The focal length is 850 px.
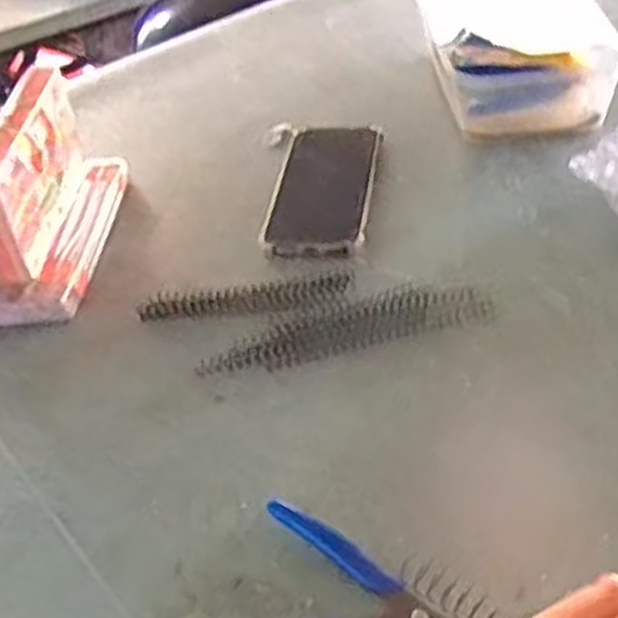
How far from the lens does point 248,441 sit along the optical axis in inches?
21.34

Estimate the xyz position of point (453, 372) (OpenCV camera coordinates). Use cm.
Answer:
(9.7, 4.2, 55.9)

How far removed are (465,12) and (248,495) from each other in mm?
526

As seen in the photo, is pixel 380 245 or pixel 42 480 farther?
pixel 380 245

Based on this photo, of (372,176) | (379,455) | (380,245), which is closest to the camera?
(379,455)

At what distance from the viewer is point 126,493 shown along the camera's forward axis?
53.2 centimetres

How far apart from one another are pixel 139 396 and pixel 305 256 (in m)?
0.170

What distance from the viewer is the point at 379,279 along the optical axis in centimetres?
63.5

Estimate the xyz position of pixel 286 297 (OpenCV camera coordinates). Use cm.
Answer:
(-1.5, -0.9, 63.8)

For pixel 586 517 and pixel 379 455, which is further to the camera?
pixel 379 455

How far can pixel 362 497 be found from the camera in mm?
500

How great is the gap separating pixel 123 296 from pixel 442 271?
0.802 feet

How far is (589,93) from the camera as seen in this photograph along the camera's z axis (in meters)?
0.757

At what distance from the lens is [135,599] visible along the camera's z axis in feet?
1.573

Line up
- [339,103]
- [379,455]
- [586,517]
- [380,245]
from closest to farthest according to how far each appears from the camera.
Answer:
[586,517]
[379,455]
[380,245]
[339,103]

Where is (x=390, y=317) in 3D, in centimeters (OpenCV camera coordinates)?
(6.0, 0.6, 60.8)

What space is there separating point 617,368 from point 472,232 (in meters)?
0.174

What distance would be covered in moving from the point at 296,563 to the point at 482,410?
0.150m

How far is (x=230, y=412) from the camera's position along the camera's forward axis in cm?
56.1

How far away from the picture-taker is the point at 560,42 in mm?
775

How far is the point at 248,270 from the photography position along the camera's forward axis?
0.670 meters

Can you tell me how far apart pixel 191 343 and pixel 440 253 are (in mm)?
197

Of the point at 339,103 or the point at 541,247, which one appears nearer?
the point at 541,247
